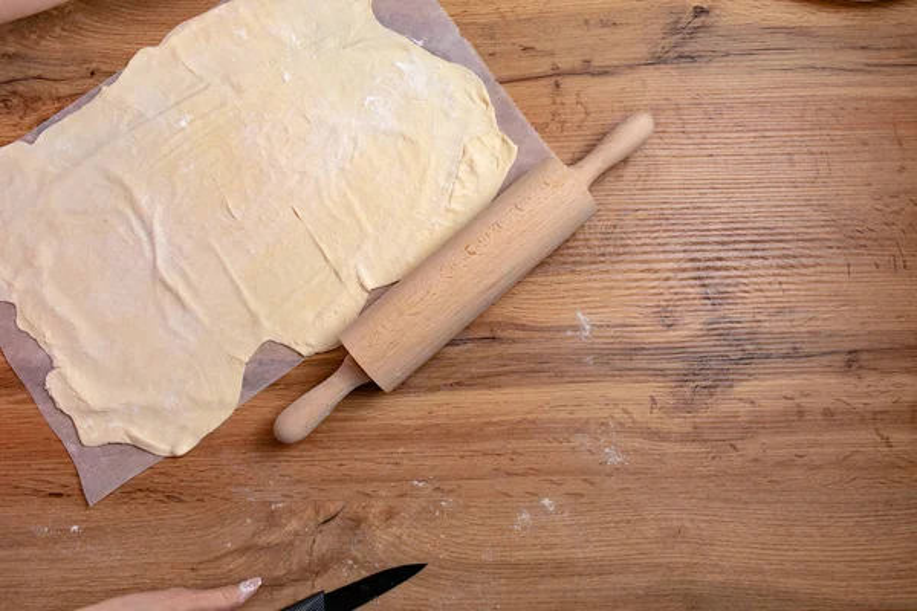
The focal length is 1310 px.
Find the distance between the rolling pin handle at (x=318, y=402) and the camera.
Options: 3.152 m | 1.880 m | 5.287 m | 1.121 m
1.121 m
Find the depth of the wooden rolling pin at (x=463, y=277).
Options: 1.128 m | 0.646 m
1.128 m
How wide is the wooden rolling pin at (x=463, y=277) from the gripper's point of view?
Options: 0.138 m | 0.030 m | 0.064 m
0.064 m
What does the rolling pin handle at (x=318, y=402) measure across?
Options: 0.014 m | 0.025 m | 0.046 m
0.025 m
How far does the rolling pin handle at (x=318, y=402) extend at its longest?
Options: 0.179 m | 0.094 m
0.094 m
